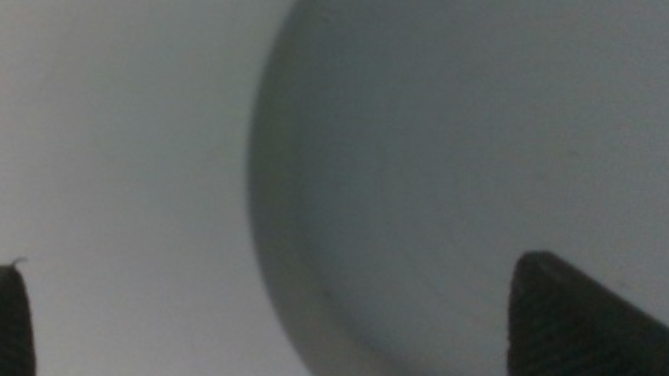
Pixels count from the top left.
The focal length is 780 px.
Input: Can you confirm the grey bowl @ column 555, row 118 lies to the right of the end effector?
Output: Yes
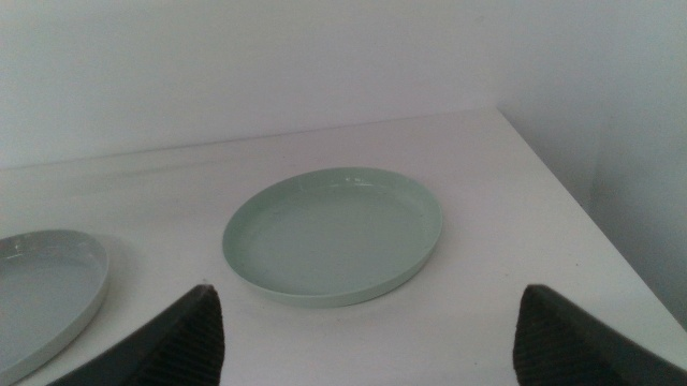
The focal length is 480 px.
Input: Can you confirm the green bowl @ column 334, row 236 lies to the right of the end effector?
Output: No
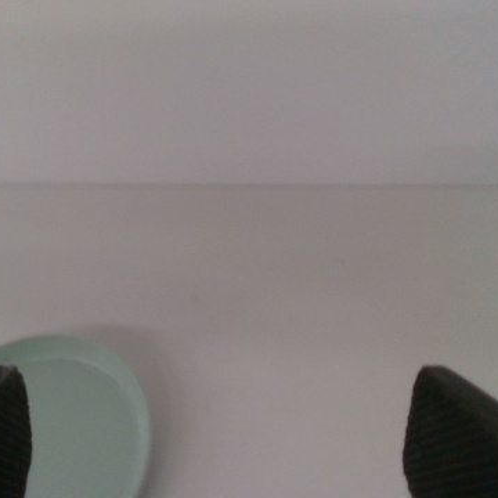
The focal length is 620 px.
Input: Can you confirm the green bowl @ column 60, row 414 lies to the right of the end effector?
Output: No
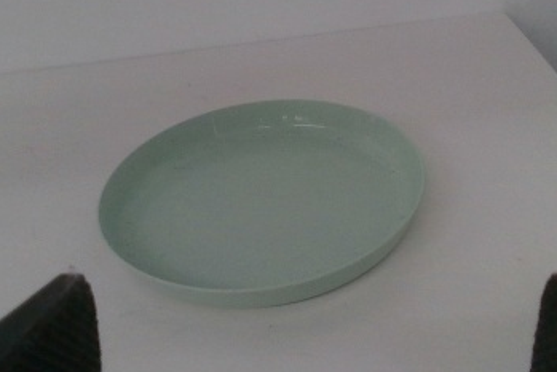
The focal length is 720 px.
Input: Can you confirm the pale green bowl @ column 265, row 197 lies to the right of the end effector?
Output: No
